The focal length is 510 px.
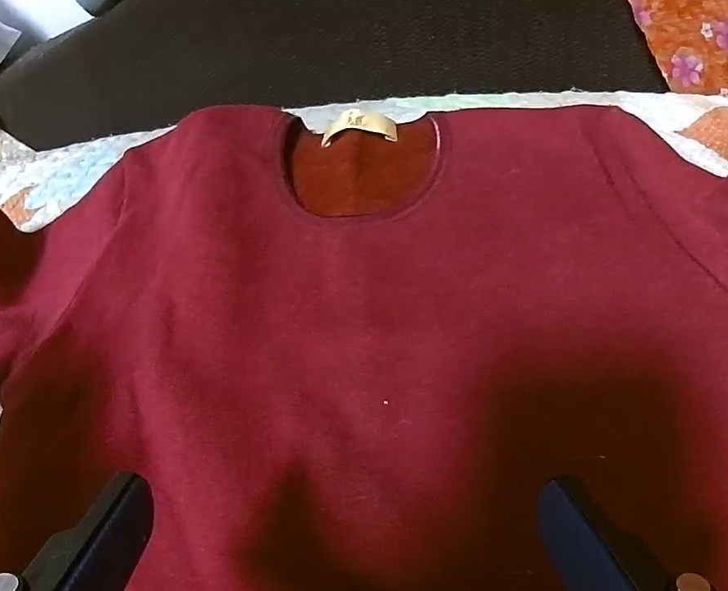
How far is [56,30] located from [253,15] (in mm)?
339

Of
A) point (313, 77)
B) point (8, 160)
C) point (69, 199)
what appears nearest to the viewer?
point (69, 199)

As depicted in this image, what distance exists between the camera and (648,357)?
16.3cm

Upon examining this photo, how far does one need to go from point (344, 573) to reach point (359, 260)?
137mm

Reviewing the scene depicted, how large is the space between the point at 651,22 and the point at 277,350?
349 mm

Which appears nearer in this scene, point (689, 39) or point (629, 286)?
point (629, 286)

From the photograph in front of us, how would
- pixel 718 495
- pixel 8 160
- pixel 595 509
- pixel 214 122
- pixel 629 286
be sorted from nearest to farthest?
pixel 595 509, pixel 718 495, pixel 629 286, pixel 214 122, pixel 8 160

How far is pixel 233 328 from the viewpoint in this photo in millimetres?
215

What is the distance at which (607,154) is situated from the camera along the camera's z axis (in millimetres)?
231

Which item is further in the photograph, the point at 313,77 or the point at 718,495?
the point at 313,77

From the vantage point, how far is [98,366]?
0.698 feet

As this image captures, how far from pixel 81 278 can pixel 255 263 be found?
10.6 centimetres

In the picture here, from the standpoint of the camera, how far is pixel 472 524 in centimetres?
14.7

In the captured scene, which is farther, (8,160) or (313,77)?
(8,160)

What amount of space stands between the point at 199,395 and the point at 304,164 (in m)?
0.15

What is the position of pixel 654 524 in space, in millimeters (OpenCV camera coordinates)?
(94, 70, 130)

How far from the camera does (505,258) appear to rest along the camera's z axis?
0.22 m

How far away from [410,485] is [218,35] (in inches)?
14.16

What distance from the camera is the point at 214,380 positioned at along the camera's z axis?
19.8cm

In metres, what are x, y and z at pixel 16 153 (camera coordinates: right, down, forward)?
(-0.378, -0.167, 0.448)

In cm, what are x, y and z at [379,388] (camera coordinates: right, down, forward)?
(0.6, 3.5, 18.7)

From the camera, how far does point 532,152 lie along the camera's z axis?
25.5 centimetres

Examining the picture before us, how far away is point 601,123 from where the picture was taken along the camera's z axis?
0.814 ft
